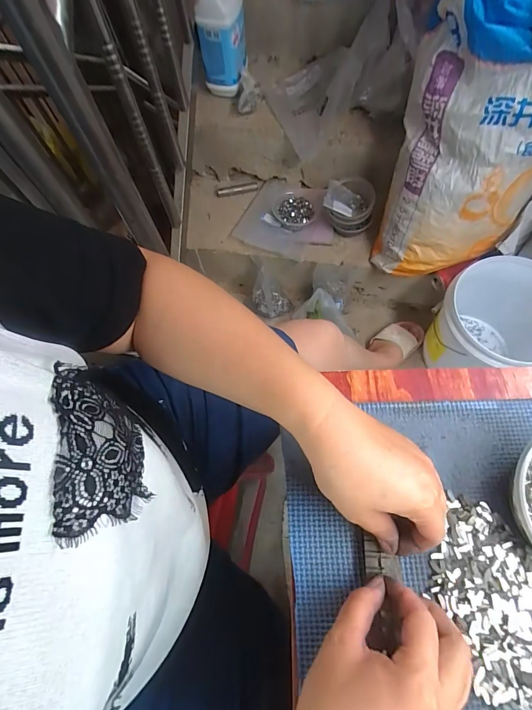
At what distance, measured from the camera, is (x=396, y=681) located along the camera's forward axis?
19.5 cm

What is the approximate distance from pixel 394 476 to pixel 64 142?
2.107 ft

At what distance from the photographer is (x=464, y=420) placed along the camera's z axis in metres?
0.321

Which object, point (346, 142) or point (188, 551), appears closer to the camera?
point (188, 551)

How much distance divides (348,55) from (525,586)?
1.100 meters

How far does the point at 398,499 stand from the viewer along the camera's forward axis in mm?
225

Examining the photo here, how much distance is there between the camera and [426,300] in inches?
41.75

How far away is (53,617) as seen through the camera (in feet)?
0.610

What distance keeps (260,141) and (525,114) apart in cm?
63.0

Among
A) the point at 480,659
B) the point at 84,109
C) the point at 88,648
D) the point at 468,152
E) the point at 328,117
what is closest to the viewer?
the point at 88,648

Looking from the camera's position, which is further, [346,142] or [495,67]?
[346,142]

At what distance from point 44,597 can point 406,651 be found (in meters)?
0.199

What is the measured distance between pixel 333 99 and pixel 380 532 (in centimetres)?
102.5

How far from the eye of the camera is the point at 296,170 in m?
1.022

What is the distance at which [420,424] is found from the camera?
0.324 meters

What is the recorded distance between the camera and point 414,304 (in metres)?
1.090

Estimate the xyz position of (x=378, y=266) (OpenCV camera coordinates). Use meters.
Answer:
(0.292, -0.229, 0.932)

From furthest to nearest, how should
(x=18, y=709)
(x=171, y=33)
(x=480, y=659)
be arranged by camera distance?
(x=171, y=33) > (x=480, y=659) > (x=18, y=709)

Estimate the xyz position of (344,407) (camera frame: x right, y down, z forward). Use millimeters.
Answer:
(54, 36, 249)

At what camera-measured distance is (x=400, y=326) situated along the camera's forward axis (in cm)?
103.0

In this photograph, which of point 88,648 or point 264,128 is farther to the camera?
point 264,128

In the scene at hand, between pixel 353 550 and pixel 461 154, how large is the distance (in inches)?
29.50

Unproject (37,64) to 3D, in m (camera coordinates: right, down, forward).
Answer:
(-0.285, -0.364, 0.462)
